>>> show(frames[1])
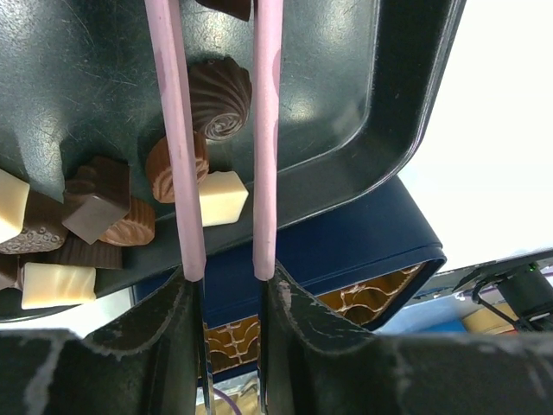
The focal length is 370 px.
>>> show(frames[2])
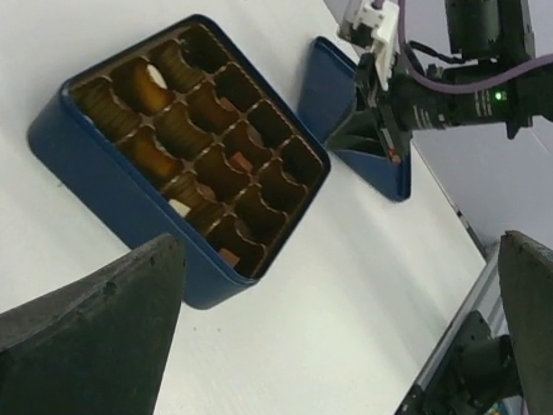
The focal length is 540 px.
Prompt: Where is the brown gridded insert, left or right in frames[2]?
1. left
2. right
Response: 1.

